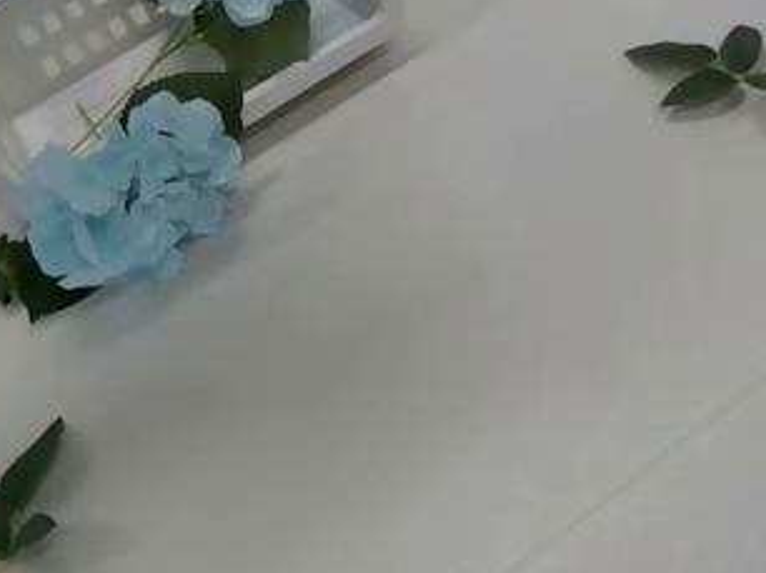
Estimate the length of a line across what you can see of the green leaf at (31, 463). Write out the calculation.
Physical size ≈ 6.5 cm
Opposite edges: (6, 506), (58, 418)
Size in the image = √((58 - 6)² + (506 - 418)²) = 102 px
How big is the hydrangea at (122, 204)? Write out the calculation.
Physical size ≈ 16.7 cm
Opposite edges: (31, 249), (238, 148)
Size in the image = √((238 - 31)² + (249 - 148)²) = 230 px
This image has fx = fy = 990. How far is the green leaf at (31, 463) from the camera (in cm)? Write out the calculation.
Distance from the camera = focal length × physical size / size in the image = 990 × 6.5 / 102 = 63.1 cm
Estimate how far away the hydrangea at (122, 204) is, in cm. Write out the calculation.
Distance from the camera = focal length × physical size / size in the image = 990 × 16.7 / 230 = 71.9 cm
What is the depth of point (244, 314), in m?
0.69
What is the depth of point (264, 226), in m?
0.76
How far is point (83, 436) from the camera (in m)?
0.66
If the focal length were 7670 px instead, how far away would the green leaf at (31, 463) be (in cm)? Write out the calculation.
Distance from the camera = focal length × physical size / size in the image = 7670 × 6.5 / 102 = 488.8 cm
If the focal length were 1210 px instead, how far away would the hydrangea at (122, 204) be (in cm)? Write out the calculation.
Distance from the camera = focal length × physical size / size in the image = 1210 × 16.7 / 230 = 87.9 cm
